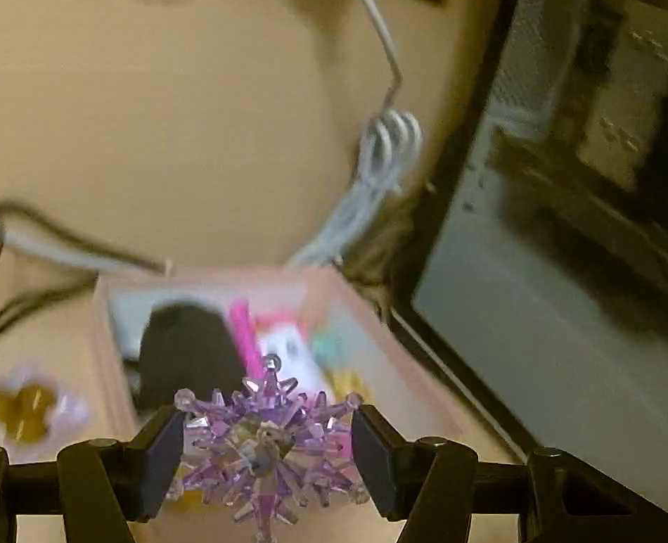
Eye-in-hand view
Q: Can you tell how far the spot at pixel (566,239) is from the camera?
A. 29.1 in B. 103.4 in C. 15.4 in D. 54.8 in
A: C
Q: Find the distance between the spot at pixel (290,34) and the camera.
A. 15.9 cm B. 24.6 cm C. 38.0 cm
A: C
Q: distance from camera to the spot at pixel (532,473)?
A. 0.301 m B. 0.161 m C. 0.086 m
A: C
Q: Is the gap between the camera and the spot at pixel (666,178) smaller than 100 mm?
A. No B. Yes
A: A
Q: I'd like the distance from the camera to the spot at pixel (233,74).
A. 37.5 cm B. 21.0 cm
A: A
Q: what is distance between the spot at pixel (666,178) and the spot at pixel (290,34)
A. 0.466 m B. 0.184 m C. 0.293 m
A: C
